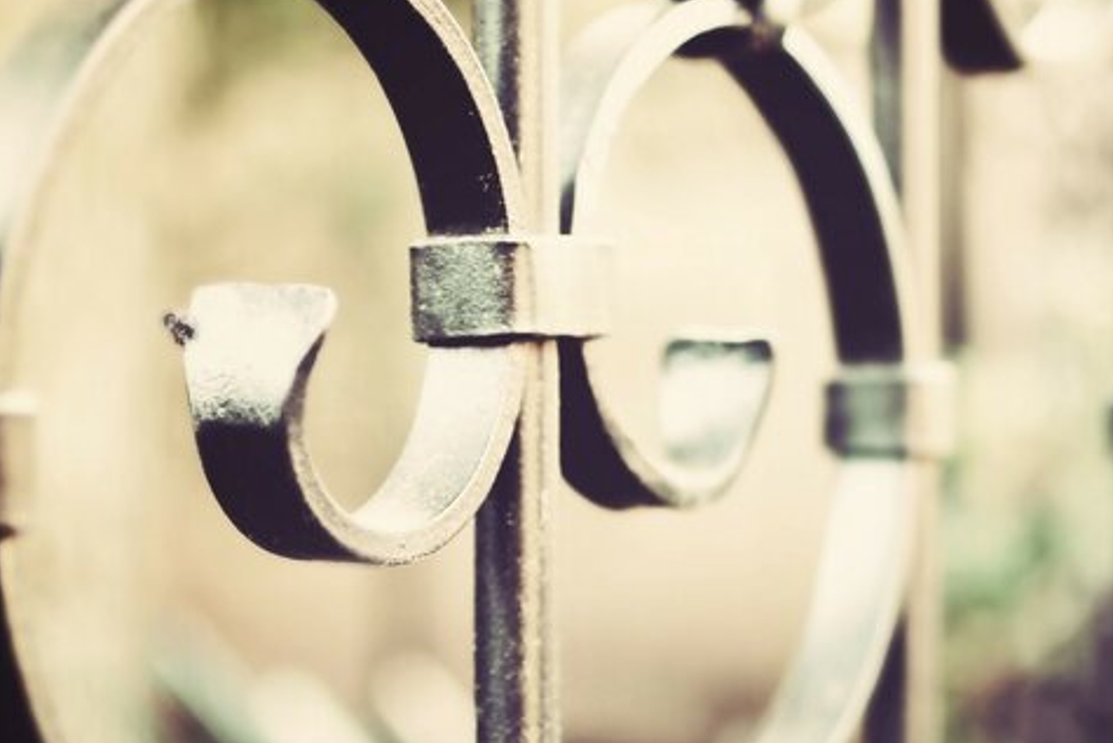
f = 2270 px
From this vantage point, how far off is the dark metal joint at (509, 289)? 47.5 cm
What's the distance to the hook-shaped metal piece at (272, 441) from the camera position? 42.2 cm
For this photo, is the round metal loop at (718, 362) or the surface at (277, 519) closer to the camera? The surface at (277, 519)
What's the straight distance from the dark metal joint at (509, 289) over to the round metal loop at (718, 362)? 7.0 cm
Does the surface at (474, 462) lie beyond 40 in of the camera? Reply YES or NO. NO
